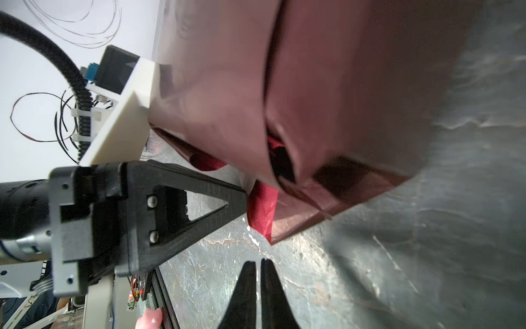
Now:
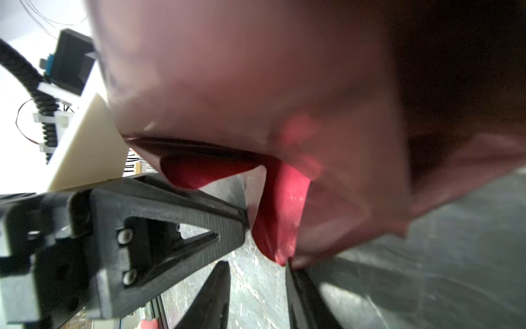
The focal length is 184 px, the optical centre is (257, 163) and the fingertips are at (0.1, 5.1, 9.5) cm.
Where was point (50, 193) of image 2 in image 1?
[100, 164]
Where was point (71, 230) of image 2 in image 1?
[120, 189]
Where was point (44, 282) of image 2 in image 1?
[96, 228]
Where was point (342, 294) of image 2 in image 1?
[351, 242]
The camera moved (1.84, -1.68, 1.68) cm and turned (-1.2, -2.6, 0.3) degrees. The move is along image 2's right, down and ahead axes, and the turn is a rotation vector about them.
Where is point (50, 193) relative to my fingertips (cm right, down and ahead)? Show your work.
In image 1: (100, 164)
Lens distortion: small
Without the rotation = (100, 164) rotated by (1.2, 2.6, -0.3) degrees = (114, 161)
Shift in x = 114 - 50 = 64 px
Pixels from centre = 114 - 257 = -143 px
Depth = (focal length × move right - pixels from centre × move ahead) / shift = (184 × 1.84 - (-143) × 1.68) / 64 = (338.56 - (-240.24)) / 64 = 578.8 / 64 = 9.0 cm
Right of the camera = (x - centre x) × depth / focal length = (50 - 257) × 9.0 / 184 = -10.1 cm
Down from the camera = (y - centre y) × depth / focal length = (193 - 163) × 9.0 / 184 = 1.5 cm
Offset = (right, down, depth) - fingertips = (-10.1, 1.5, 9.0) - (0.1, 5.1, 9.5) = (-10.2, -3.6, -0.5) cm
Between the fingers? no
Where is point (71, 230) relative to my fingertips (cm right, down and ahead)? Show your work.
In image 1: (120, 189)
Lens distortion: small
Without the rotation = (120, 189) rotated by (1.2, 2.6, -0.3) degrees = (133, 185)
Shift in x = 133 - 71 = 62 px
Pixels from centre = 133 - 257 = -124 px
Depth = (focal length × move right - pixels from centre × move ahead) / shift = (184 × 1.84 - (-124) × 1.68) / 62 = (338.56 - (-208.32)) / 62 = 546.88 / 62 = 8.8 cm
Right of the camera ≈ -8.9 cm
Down from the camera ≈ 3.0 cm
Offset = (right, down, depth) - fingertips = (-8.9, 3.0, 8.8) - (0.1, 5.1, 9.5) = (-9.0, -2.1, -0.7) cm
Between the fingers? no
